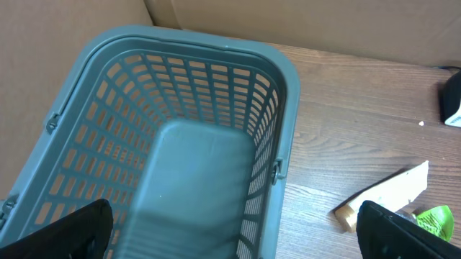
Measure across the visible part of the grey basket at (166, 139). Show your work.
Physical size ≈ 27.2 cm
Opposite edges: (43, 132), (288, 162)
Size in pixels = √((288 - 43)² + (162 - 132)²) = 247 px
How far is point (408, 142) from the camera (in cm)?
53.8
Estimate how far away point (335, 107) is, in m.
0.58
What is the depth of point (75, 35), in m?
0.47
